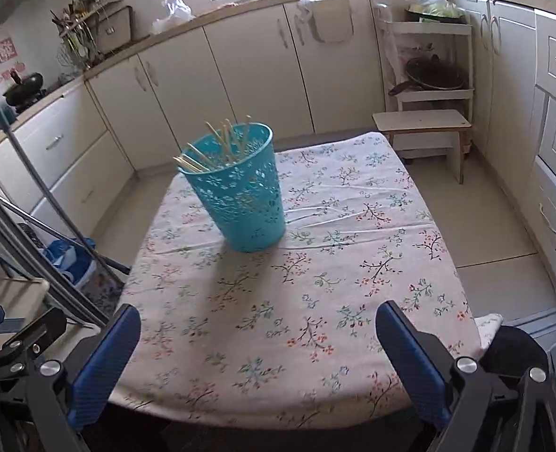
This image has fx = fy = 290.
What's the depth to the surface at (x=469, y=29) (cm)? around 71.7 centimetres
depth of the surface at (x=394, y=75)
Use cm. around 111.0 centimetres
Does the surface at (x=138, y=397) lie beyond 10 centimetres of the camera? yes
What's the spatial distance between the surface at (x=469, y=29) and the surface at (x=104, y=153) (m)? around 1.910 metres
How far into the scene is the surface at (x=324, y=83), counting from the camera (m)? around 1.215 metres
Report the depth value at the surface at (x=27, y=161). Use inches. around 19.9 inches
